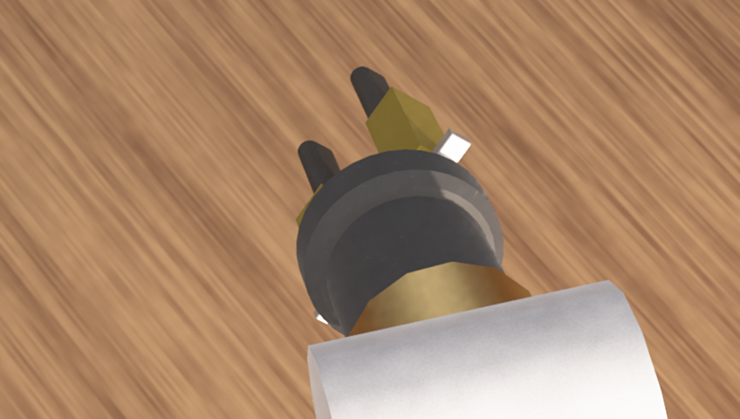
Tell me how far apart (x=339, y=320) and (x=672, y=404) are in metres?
0.39

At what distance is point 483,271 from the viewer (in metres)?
0.95

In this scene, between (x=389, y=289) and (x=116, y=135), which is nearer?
(x=389, y=289)

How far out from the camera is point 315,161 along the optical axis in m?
1.13

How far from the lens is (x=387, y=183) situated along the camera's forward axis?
3.318 feet

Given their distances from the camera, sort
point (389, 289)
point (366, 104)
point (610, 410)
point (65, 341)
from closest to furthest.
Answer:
point (610, 410) < point (389, 289) < point (366, 104) < point (65, 341)

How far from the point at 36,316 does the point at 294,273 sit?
0.14 metres

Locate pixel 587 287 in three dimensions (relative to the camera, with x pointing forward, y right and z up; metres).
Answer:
(0.916, 0.080, -0.029)

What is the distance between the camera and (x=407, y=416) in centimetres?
86.6

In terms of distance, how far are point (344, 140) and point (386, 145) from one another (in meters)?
0.36

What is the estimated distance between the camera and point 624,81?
1445 mm

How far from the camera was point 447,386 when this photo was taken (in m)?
0.87

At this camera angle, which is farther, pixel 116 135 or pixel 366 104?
pixel 116 135

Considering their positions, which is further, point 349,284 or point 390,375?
point 349,284

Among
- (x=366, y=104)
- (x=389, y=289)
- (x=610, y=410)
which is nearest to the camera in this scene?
(x=610, y=410)

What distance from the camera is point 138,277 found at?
138.9cm

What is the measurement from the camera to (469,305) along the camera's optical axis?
0.93 meters

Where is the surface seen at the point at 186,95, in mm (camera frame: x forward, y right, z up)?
(1445, -106, 66)

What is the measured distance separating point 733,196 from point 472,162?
14.8 cm

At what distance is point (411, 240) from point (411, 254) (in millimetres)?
10

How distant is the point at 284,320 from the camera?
54.13 inches

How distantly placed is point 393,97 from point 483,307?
190mm

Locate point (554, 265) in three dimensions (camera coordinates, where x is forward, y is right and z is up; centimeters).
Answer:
(138.9, 10.2, -3.1)
